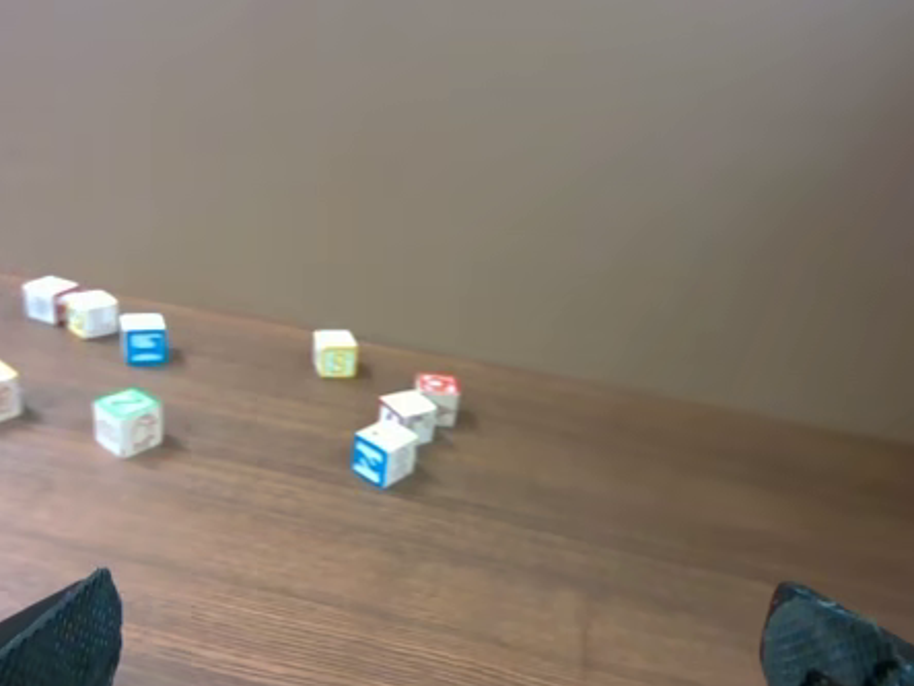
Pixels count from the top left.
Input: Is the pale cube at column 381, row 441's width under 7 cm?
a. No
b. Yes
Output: b
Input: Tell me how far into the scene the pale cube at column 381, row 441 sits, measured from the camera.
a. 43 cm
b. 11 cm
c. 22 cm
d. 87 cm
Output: a
